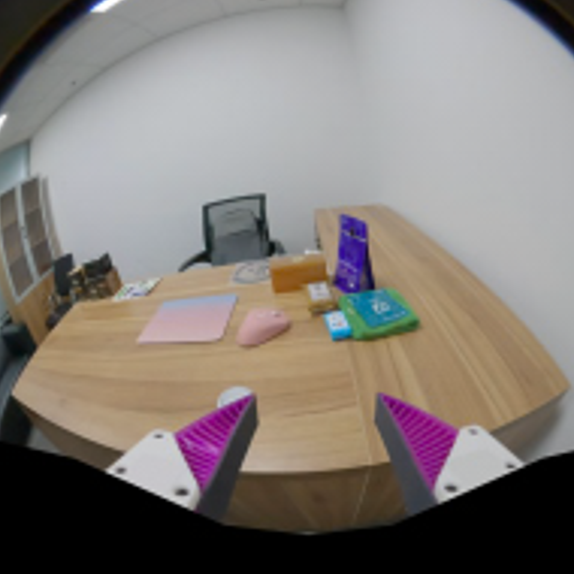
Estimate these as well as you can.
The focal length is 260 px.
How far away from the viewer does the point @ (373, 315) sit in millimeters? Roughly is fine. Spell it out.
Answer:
Five hundred twenty-five millimetres
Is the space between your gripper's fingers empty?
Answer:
Yes, it's empty
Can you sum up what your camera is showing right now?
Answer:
My open gripper is in front of a curved wooden desk in an office, with a few packets, a pink mat and other small items on it.
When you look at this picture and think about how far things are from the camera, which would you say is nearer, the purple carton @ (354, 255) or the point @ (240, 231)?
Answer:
The purple carton
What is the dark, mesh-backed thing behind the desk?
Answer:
An office chair
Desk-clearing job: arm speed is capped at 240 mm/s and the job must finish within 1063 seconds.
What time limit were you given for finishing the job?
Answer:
1063 seconds
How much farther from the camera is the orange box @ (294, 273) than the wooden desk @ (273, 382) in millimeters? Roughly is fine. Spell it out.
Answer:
Two hundred fifty-nine millimetres
